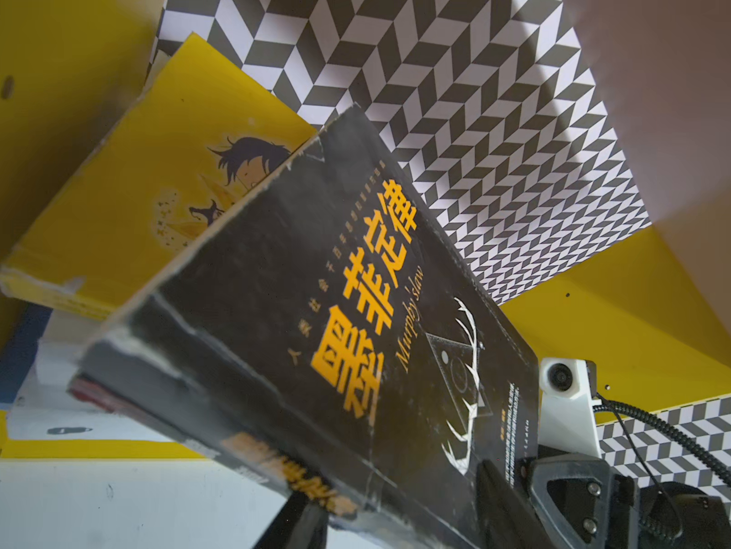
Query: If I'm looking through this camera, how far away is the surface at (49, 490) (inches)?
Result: 9 in
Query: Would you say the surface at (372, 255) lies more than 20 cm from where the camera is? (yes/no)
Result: no
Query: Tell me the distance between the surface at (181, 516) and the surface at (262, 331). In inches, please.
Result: 12 in
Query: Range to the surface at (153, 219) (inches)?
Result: 5 in
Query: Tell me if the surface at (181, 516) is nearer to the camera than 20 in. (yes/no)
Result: yes
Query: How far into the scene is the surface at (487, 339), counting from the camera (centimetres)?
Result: 18 cm
